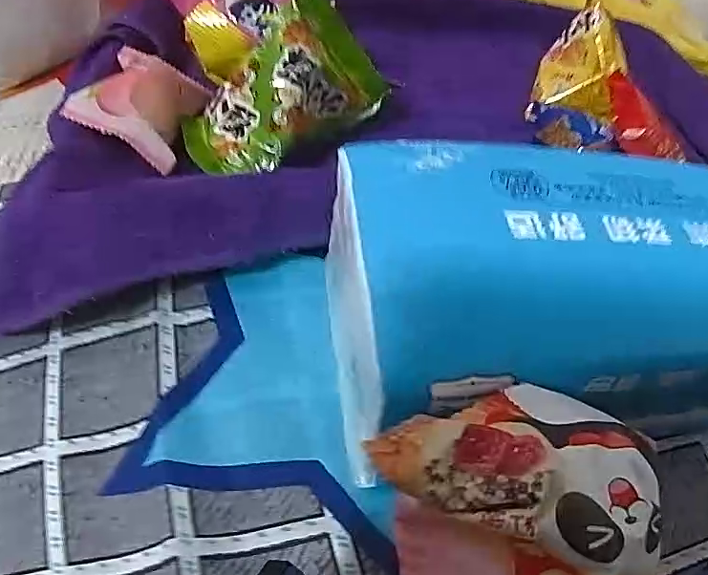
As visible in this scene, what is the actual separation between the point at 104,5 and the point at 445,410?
35.1 cm

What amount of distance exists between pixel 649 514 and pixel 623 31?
35.4cm

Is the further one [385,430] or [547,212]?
[547,212]

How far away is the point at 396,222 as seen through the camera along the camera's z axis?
0.14 meters

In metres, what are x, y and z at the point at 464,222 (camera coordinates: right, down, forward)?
(0.027, -0.017, 0.145)

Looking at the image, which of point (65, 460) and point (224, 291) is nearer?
point (65, 460)

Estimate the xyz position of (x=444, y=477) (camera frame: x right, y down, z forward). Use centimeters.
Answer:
(1.6, 3.4, 10.2)

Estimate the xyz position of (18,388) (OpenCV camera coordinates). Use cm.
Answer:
(-11.5, 2.6, 17.3)

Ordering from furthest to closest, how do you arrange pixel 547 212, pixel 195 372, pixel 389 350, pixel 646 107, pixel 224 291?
pixel 646 107 → pixel 224 291 → pixel 195 372 → pixel 547 212 → pixel 389 350

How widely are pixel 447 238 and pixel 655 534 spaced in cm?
8.3

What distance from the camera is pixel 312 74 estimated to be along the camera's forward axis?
0.22m

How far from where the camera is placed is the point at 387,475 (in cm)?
10.7

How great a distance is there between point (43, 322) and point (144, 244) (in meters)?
0.05

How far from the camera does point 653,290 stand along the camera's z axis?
13.6cm

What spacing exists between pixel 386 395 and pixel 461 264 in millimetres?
37

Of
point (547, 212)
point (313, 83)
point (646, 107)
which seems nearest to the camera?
point (547, 212)

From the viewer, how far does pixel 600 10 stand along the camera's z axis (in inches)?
10.80

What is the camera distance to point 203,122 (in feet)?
0.77

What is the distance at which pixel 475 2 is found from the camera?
1.105ft

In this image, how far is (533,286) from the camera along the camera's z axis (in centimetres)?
13.4

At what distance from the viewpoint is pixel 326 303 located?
19.9cm

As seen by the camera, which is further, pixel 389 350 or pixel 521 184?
pixel 521 184

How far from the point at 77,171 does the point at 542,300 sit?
16.3cm
